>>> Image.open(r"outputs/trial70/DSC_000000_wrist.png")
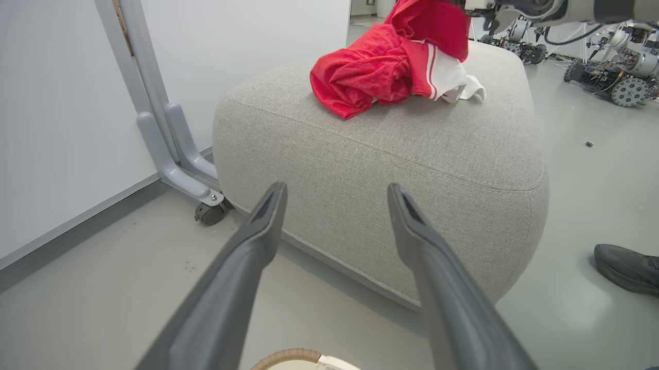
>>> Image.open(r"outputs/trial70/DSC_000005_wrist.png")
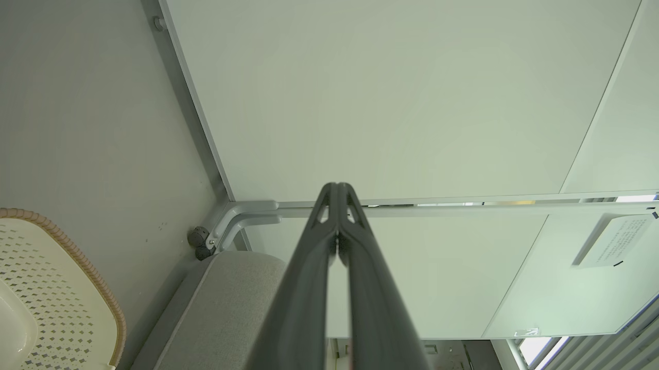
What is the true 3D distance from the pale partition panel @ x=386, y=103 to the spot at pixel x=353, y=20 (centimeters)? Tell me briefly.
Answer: Close to 23.4 centimetres.
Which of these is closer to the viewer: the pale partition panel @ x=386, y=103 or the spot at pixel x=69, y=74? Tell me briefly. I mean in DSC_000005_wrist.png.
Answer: I'd say the spot at pixel x=69, y=74.
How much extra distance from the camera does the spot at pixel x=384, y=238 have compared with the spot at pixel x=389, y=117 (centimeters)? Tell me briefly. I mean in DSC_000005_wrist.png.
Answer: 27.3 centimetres, approximately.
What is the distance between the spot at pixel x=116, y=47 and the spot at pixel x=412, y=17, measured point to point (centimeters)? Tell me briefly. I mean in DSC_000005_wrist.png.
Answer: I'd say 73.3 centimetres.
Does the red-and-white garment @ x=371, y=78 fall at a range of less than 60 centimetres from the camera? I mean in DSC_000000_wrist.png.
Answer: yes
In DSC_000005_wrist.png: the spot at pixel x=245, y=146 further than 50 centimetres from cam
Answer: yes
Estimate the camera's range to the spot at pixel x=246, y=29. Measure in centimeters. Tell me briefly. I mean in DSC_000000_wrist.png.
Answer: It's 76.3 centimetres away.
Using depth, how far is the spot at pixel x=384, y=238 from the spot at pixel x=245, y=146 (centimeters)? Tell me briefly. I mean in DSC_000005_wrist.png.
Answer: ~65.1 centimetres
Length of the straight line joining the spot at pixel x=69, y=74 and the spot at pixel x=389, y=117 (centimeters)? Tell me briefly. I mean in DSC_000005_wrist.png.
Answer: ~77.0 centimetres
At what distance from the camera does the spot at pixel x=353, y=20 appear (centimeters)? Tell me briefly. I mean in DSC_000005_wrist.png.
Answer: The spot at pixel x=353, y=20 sits about 63.7 centimetres away.
